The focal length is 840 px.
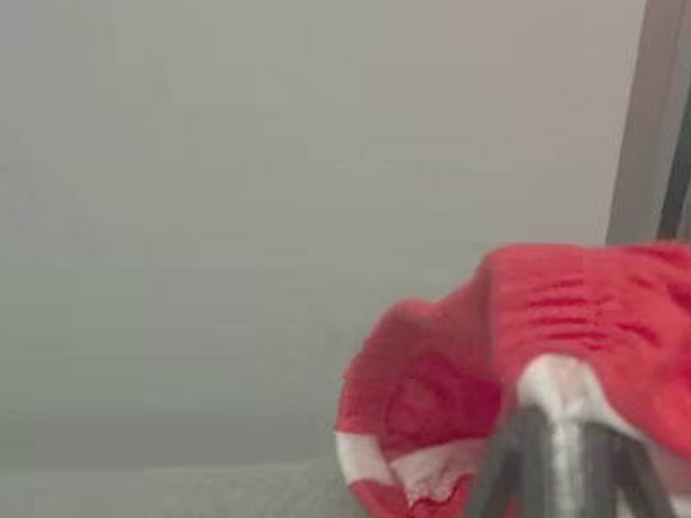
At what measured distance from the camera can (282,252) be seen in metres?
0.487

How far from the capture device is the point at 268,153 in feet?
1.511

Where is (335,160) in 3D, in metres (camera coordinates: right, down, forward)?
(-0.003, -0.050, 0.461)

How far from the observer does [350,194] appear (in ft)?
1.542

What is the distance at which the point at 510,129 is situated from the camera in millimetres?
442

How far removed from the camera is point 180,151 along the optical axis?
462 mm

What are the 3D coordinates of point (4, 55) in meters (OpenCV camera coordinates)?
(-0.146, -0.088, 0.441)

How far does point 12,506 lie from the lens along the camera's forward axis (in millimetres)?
217

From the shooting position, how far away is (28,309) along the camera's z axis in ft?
1.673

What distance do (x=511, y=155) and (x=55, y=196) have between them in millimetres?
229

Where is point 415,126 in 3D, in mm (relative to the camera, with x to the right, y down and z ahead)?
(37, -68, 449)

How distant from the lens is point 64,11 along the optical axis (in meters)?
0.429

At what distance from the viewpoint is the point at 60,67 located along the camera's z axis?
443mm
